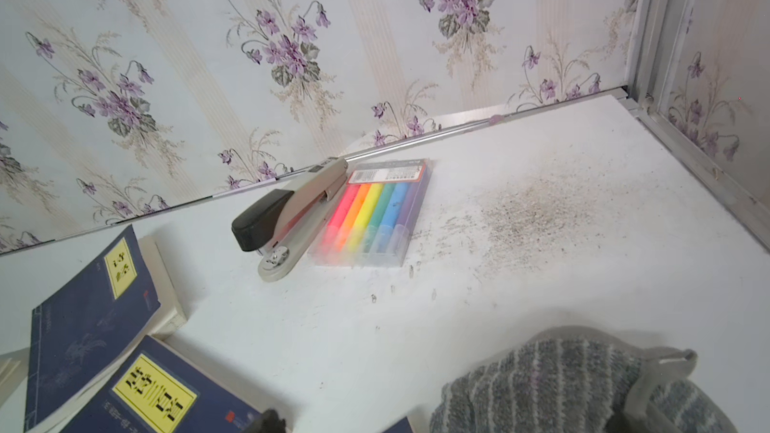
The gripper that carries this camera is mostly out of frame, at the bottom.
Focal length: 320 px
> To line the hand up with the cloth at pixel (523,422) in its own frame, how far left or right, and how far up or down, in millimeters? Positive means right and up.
[45, -58]
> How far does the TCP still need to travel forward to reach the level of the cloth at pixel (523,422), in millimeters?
46
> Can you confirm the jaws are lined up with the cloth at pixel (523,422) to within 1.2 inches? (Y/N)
N.
